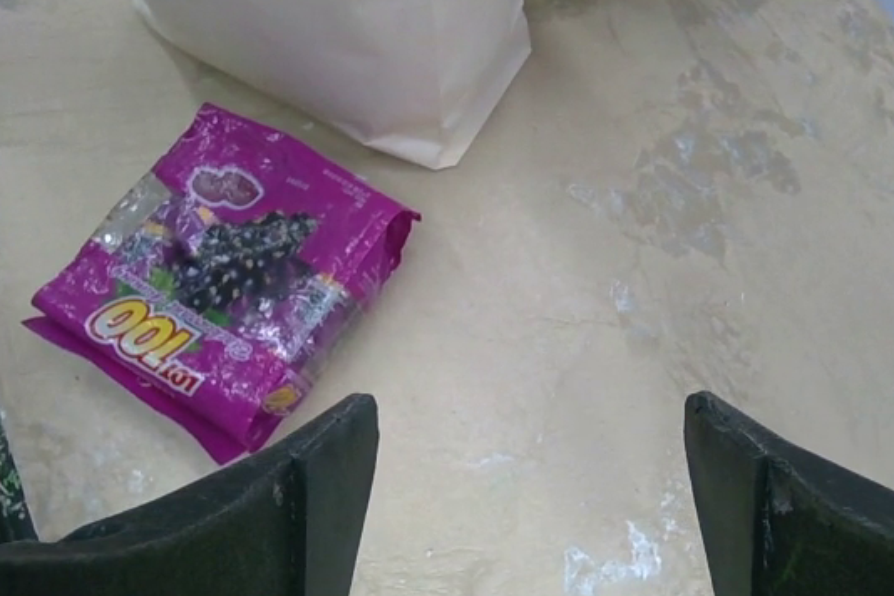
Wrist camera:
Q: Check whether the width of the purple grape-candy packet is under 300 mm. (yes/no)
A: Yes.
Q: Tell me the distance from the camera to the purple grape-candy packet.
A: Roughly 345 mm from the viewpoint.
